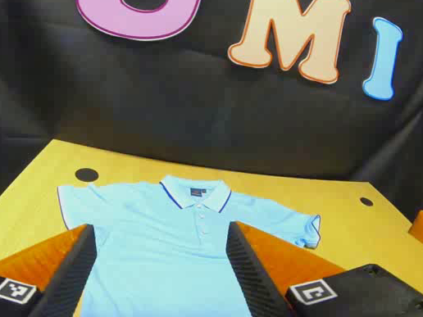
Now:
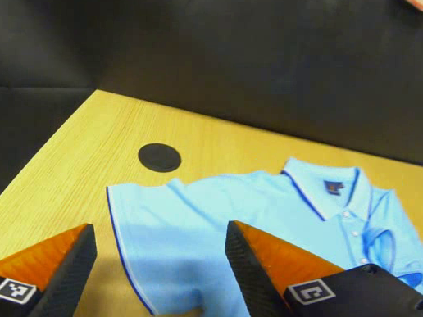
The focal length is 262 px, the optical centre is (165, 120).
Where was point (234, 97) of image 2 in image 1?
[132, 140]
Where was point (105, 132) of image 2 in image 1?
[56, 164]
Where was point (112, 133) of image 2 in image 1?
[60, 164]
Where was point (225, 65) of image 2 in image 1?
[123, 122]
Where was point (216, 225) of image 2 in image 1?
[109, 205]
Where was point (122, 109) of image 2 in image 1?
[67, 150]
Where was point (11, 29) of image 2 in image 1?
[2, 104]
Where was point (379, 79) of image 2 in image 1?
[233, 119]
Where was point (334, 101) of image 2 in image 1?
[200, 137]
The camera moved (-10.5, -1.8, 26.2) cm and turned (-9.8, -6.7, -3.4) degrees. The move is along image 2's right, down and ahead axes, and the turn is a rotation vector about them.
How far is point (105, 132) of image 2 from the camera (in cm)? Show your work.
Match in image 1: (56, 164)
Lens distortion: too large to triangulate
Depth ≈ 30.2 cm
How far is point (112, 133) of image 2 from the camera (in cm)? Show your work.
Match in image 1: (60, 164)
Lens distortion: too large to triangulate
Depth ≈ 30.5 cm
